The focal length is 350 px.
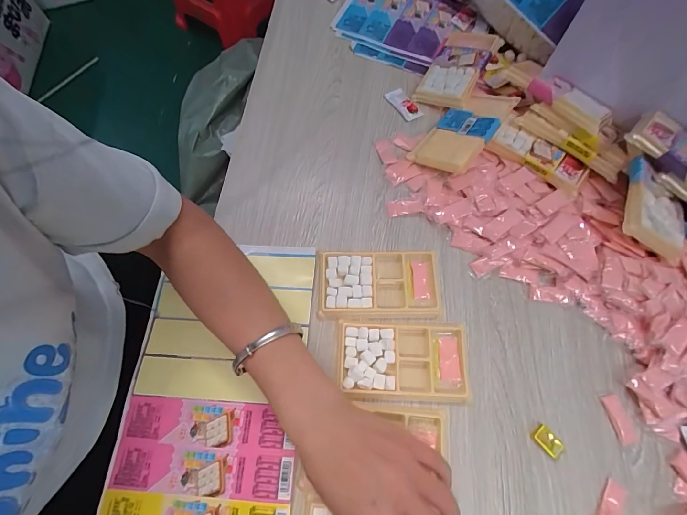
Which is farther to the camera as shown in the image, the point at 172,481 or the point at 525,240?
the point at 525,240

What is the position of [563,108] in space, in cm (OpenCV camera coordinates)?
(27.6, -18.6, 43.5)

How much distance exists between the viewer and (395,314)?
1.247 feet

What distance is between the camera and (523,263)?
0.40 m

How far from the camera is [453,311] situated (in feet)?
1.26

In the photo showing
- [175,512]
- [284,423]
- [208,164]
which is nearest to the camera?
[284,423]

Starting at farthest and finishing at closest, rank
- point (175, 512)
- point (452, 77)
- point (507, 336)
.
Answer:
point (452, 77) > point (507, 336) > point (175, 512)

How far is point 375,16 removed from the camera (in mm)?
568

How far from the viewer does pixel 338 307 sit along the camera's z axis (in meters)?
0.37

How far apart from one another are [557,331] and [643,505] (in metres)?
0.17

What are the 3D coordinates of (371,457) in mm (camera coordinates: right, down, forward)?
(21, 150, 259)

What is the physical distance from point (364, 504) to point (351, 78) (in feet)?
1.72

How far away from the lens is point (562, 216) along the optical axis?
15.99 inches

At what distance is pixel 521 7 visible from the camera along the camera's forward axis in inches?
19.39

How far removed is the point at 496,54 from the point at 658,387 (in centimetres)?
48.2

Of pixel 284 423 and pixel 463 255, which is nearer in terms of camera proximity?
pixel 284 423

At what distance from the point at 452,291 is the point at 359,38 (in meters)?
0.43

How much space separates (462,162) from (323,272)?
8.38 inches

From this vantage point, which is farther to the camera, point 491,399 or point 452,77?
point 452,77

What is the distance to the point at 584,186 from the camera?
1.422 ft

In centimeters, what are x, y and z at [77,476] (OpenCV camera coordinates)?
(-26.4, 21.7, 34.4)

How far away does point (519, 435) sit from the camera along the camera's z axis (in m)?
0.34

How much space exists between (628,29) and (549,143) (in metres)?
0.17
